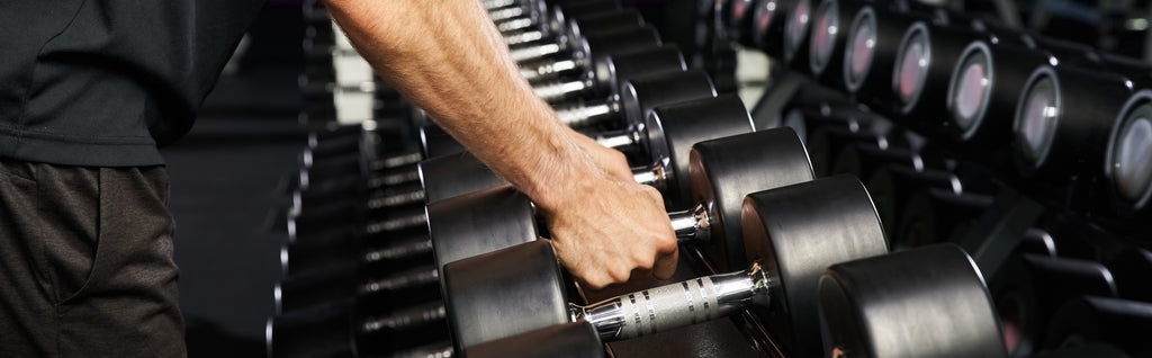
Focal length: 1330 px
Query: Compute the norm of the vector from the silver dumbbell shaft located at (675, 305) to the round dumbbell end located at (504, 294).
Result: 4.6 inches
Query: gripper aperture needed for the round dumbbell end located at (504, 294)?
Result: 3.1 inches
Query: What is the maximum extent of the silver dumbbell shaft located at (675, 305)?
Result: 5.3 inches
Query: How wide does the hand have to open to take the silver dumbbell shaft located at (675, 305)?
Result: 1.1 inches
